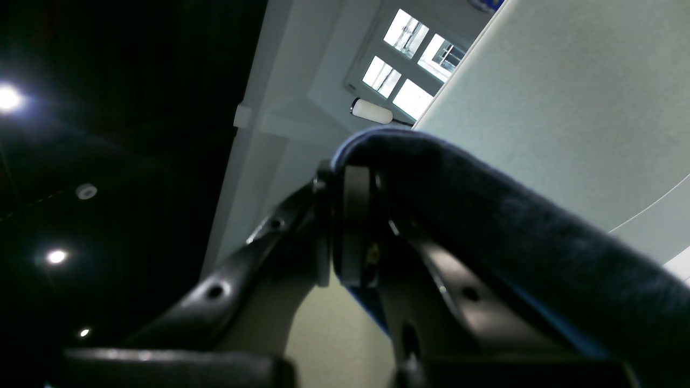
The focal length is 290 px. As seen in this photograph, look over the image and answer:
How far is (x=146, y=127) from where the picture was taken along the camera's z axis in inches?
77.70

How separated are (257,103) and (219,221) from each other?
128.9cm

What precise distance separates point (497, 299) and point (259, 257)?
5.4cm

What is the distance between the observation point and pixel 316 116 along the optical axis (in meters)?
2.620

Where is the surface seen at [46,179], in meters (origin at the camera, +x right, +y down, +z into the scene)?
(-1.804, -0.108, 1.708)

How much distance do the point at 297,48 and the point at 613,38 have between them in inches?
86.97

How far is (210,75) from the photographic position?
2098mm

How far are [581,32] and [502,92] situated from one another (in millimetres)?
113

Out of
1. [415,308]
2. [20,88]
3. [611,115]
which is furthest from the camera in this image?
[20,88]

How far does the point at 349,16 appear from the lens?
7.487 ft

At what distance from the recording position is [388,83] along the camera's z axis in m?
2.413

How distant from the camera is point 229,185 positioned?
8.993ft

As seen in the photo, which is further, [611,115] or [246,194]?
[246,194]

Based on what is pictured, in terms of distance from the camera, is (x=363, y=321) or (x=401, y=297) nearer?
(x=401, y=297)

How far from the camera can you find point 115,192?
2.066 meters

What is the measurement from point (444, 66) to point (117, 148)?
2386 millimetres

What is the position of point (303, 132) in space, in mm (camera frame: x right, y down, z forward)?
(-423, -596, 2690)

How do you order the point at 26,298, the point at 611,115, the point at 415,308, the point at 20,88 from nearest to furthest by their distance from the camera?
1. the point at 415,308
2. the point at 611,115
3. the point at 20,88
4. the point at 26,298

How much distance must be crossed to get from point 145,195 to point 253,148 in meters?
0.900

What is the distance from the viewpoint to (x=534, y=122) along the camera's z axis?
43.8 cm

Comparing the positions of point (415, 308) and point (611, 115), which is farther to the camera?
point (611, 115)

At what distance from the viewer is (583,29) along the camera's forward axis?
0.373 meters

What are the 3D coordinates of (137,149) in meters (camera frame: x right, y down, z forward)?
(-1.468, -0.331, 2.015)
